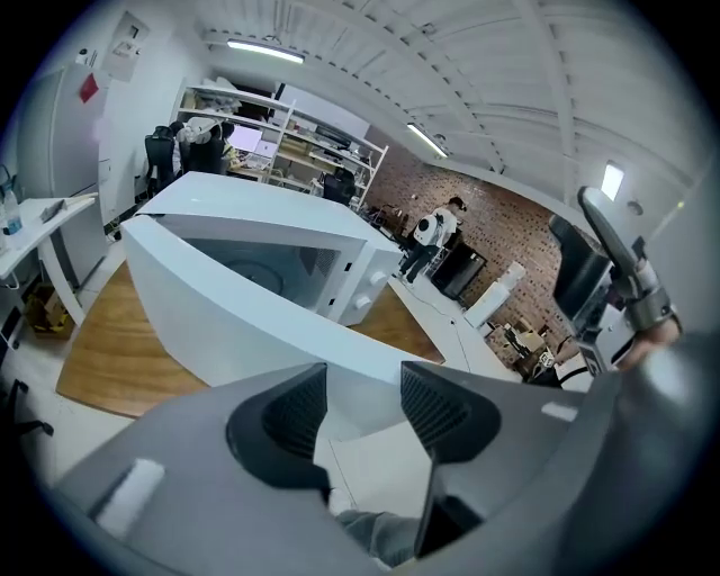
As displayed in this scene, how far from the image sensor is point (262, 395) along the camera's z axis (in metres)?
0.053

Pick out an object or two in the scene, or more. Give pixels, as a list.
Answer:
- door (225, 326)
